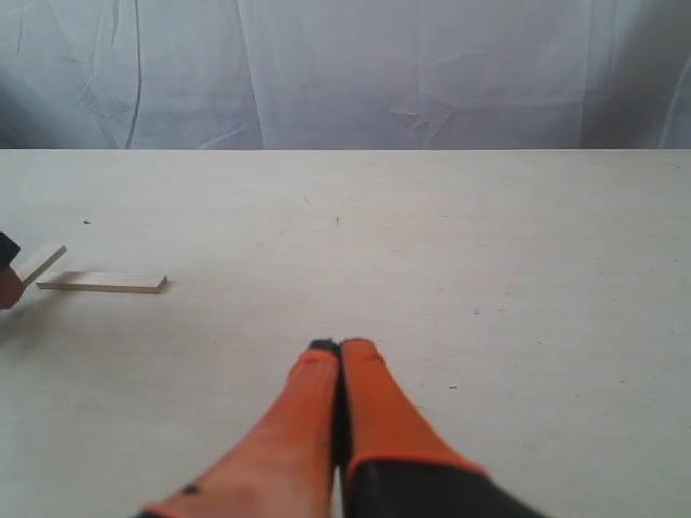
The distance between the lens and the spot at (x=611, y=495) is 28 cm.
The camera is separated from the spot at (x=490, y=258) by 47 cm.
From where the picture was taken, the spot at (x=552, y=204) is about 55 cm away.
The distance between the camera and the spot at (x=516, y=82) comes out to 73 cm.
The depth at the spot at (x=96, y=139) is 90 cm.
